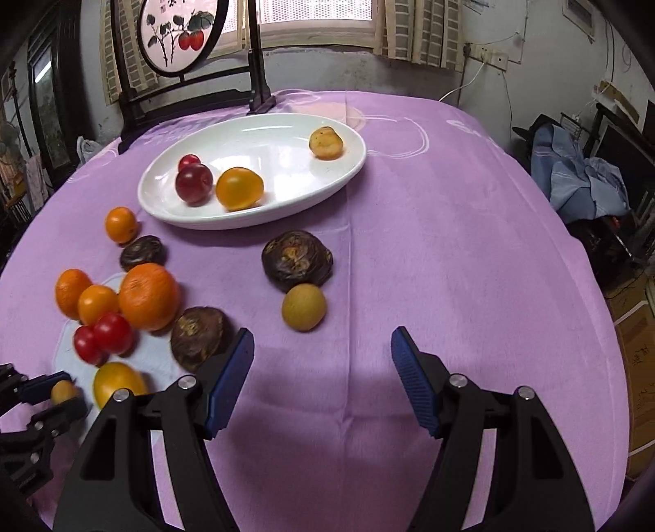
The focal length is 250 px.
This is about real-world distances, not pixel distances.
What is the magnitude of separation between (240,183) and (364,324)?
0.145 metres

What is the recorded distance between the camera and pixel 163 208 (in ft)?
0.686

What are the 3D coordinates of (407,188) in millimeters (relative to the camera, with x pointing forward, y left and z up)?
(229, -81, 77)

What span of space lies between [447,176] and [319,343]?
22.6 centimetres

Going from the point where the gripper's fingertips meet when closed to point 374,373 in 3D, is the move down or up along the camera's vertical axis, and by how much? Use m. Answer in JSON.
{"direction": "down", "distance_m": 0.022}

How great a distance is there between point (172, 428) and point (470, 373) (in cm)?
14.7

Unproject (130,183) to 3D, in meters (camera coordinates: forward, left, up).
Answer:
(0.274, 0.286, 0.124)

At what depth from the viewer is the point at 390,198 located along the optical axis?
22.0 cm

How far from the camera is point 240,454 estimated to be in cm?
9.9

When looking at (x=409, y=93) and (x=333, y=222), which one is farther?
(x=409, y=93)

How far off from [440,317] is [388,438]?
8.1 cm

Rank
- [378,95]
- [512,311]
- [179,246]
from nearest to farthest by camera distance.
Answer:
[512,311] → [179,246] → [378,95]

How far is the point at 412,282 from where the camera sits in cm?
16.4

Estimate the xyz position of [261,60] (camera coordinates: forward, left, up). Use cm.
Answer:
(34.6, 11.9, 39.3)

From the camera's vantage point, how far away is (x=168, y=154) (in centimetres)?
25.7

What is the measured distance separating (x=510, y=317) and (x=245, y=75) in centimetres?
118.4

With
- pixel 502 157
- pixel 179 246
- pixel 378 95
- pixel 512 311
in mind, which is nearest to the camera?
pixel 512 311

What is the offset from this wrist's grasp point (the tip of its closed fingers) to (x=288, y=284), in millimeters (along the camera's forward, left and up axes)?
(26, 24, 26)

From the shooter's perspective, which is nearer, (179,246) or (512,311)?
(512,311)

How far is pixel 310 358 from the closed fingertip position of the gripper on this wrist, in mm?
19

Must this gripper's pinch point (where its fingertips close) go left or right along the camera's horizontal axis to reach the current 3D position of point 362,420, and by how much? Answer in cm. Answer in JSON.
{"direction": "right", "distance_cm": 1.8}

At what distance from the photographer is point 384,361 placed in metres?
0.132

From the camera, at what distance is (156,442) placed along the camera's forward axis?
0.314 ft

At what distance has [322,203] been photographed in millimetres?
222

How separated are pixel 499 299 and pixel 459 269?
3.9 centimetres

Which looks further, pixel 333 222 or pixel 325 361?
pixel 333 222

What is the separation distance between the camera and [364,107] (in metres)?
0.376
